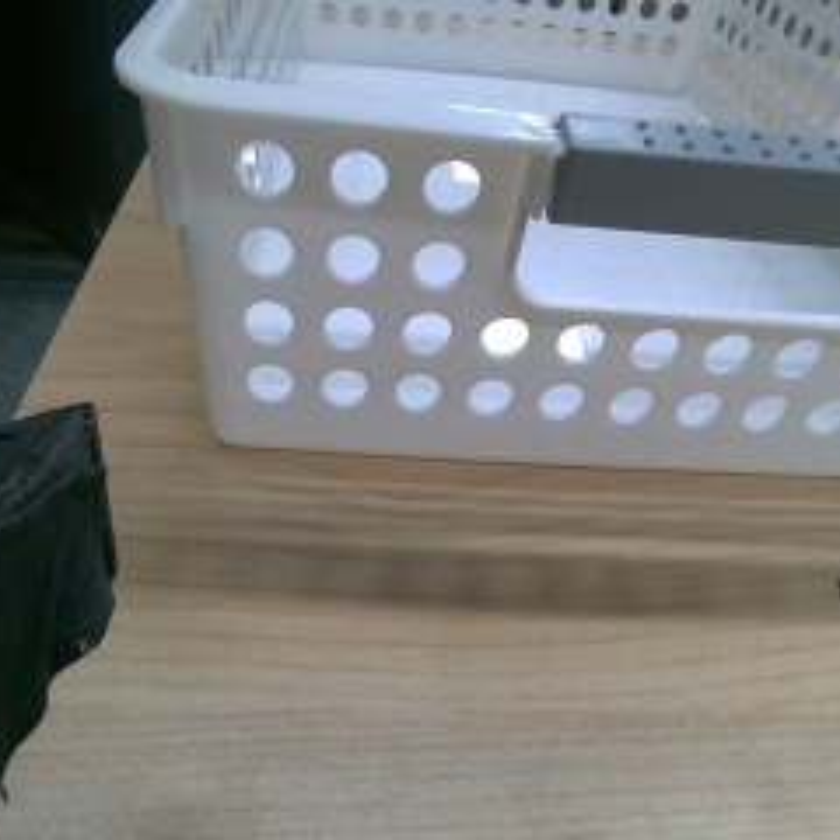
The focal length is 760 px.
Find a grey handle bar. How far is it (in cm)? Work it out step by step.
Pixel: (799, 187)
Endpoints: (796, 243), (806, 135)
Span in pixels = sqrt((806 - 796)**2 + (243 - 135)**2) = 108 px
Real span ~ 1.7 cm
Depth = focal length * real span / span in pixels = 760 * 1.7 / 108 = 12.0 cm
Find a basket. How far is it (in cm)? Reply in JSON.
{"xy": [400, 330], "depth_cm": 14.9}
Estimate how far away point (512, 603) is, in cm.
14.5
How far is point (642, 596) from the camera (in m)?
0.149
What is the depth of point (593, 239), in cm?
25.8
